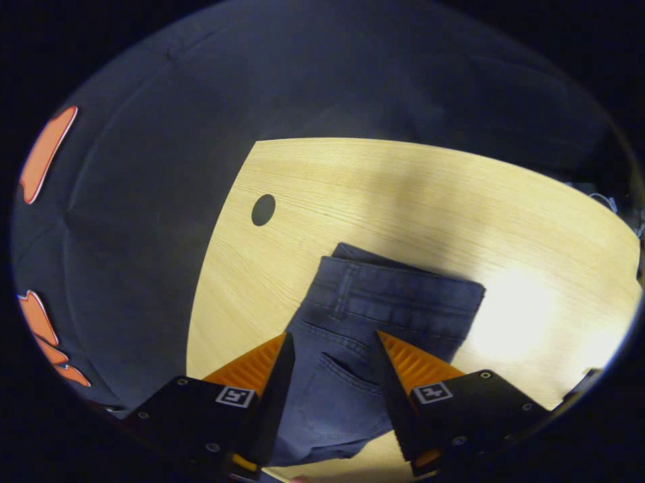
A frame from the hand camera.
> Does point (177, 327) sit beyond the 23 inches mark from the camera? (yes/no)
no
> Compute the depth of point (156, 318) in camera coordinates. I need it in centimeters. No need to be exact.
roughly 32 centimeters
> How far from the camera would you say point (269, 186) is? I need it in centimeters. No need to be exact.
roughly 32 centimeters
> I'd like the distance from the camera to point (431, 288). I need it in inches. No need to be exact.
roughly 6 inches
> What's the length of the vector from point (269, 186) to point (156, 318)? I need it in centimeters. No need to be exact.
roughly 39 centimeters
